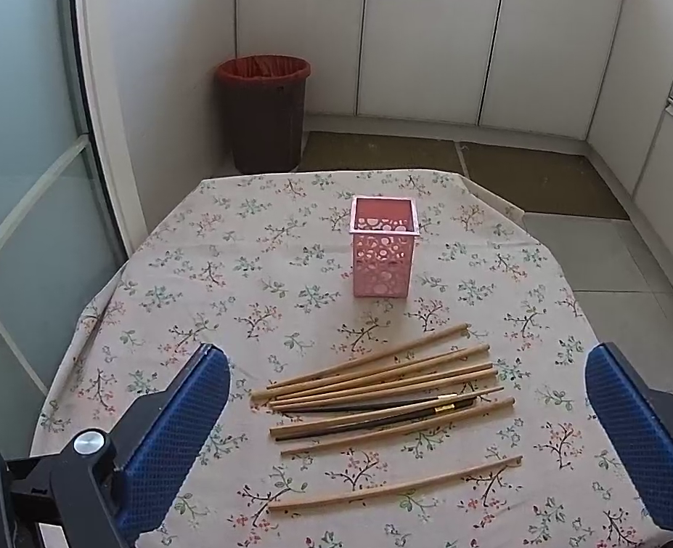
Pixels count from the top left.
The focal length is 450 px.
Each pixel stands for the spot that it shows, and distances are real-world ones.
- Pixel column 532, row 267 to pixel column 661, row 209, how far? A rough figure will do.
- 0.65 m
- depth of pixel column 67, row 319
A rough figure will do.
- 0.48 m
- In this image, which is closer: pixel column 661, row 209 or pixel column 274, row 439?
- pixel column 274, row 439
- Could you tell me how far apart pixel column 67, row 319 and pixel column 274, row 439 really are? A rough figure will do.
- 0.30 m
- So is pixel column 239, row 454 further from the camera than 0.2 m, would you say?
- yes
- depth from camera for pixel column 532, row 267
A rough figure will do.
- 0.59 m
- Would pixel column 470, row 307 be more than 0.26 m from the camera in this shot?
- yes
